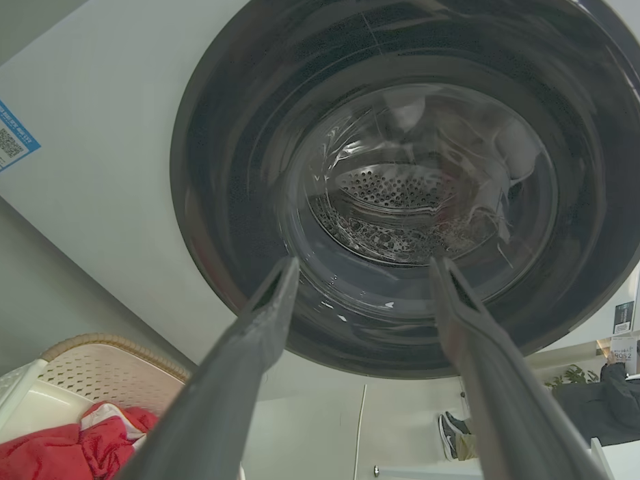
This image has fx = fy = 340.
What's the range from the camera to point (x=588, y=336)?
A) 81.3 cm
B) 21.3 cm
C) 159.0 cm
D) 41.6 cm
D
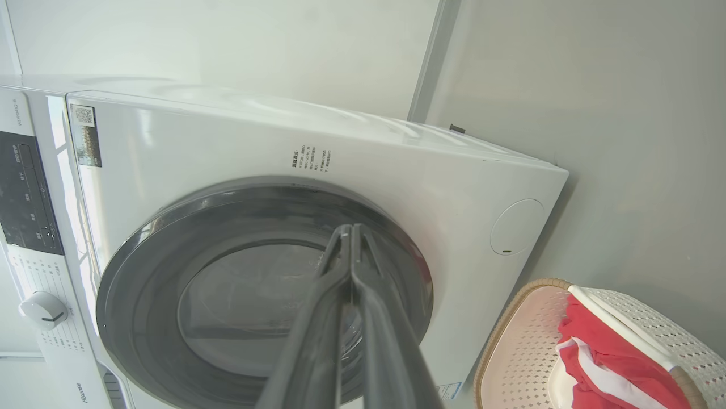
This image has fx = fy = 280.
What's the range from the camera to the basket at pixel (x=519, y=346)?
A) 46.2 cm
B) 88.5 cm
A
